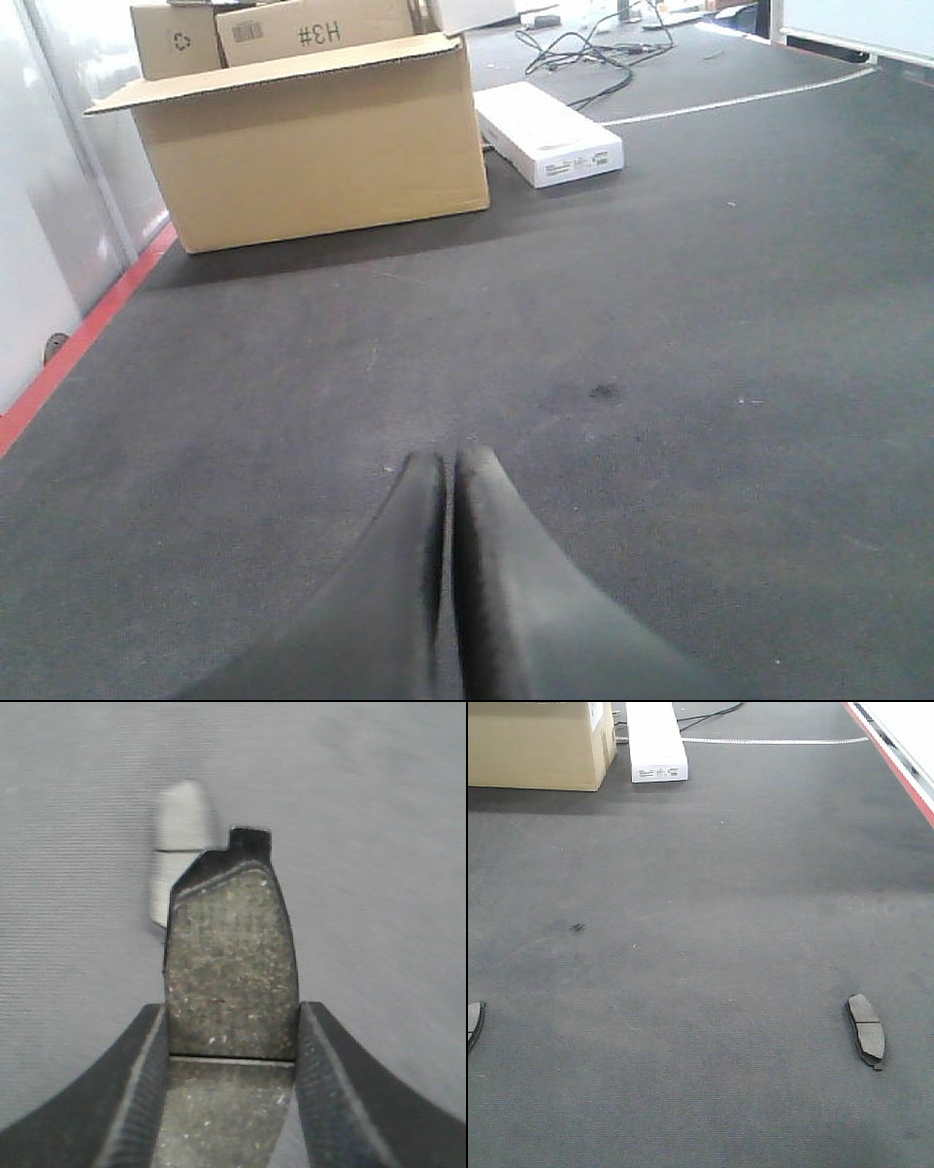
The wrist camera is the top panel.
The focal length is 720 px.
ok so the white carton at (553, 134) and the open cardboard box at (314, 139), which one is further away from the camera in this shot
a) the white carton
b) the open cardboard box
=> a
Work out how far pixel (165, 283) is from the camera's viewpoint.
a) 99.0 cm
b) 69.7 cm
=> a
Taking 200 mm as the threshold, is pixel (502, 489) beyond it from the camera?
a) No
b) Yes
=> a
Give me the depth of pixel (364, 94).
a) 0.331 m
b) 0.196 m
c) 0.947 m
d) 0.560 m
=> c
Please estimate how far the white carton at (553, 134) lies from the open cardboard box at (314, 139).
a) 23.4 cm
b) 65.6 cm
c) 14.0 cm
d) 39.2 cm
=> d
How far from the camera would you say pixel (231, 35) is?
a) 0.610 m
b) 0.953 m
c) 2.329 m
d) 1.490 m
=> b
